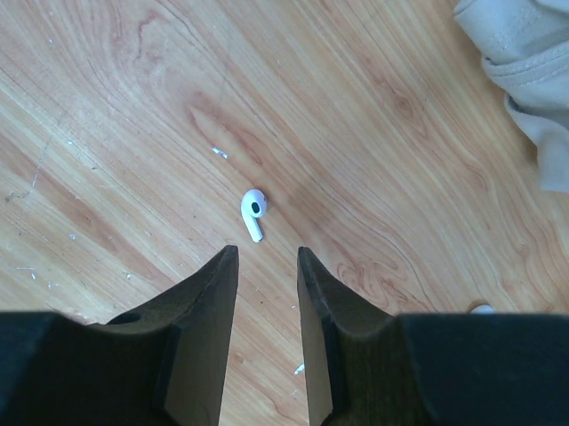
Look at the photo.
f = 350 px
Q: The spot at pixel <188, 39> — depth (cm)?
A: 16.8
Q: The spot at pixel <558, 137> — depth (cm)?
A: 14.7
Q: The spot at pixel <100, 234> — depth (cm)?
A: 20.4
